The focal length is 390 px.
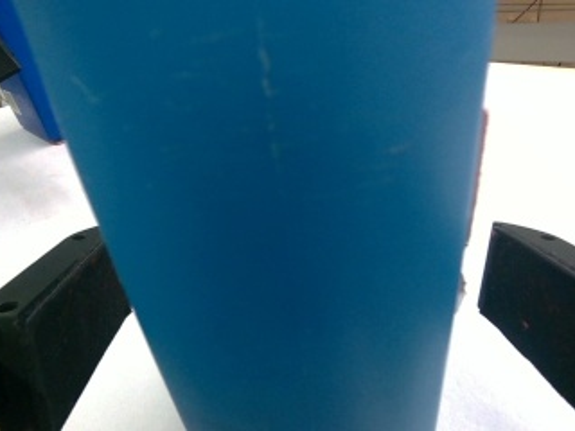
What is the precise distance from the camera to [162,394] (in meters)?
0.143

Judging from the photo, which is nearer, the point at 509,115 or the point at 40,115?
the point at 509,115

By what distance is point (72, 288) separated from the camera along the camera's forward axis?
2.61 inches

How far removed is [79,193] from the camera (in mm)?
281

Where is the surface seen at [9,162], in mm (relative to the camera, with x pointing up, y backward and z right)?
(49, -347, -257)

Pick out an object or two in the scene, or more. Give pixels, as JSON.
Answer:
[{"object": "bottle", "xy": [274, 205]}]

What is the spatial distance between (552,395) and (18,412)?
0.492 ft

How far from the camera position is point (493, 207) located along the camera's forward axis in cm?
21.6

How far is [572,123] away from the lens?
29.0cm

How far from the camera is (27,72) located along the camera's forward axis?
1.080 ft

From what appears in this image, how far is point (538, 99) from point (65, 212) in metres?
0.380

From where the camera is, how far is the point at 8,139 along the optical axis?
1.319ft

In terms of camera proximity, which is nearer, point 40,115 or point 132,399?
point 132,399

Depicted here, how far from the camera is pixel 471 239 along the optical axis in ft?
0.645

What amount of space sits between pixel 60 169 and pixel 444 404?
1.068 feet

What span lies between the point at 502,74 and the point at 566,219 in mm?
249

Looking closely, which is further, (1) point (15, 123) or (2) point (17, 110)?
(1) point (15, 123)

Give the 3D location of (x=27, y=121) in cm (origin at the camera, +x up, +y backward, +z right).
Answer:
(9.7, -38.4, -26.6)
